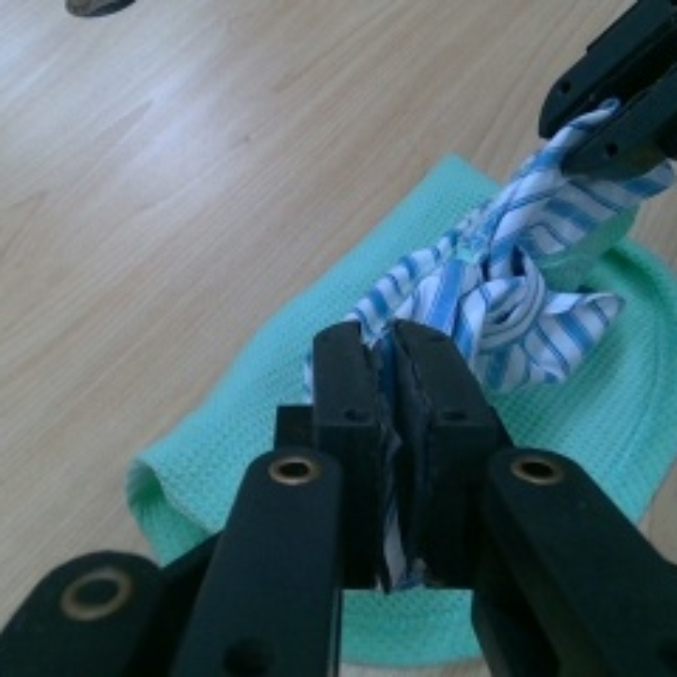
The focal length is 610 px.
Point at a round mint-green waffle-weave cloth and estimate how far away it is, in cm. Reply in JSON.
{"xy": [610, 418], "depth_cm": 18.7}
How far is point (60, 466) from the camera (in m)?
0.203
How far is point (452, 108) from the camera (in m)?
0.272
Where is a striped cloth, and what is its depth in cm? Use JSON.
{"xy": [464, 286], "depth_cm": 13.5}
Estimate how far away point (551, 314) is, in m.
0.150
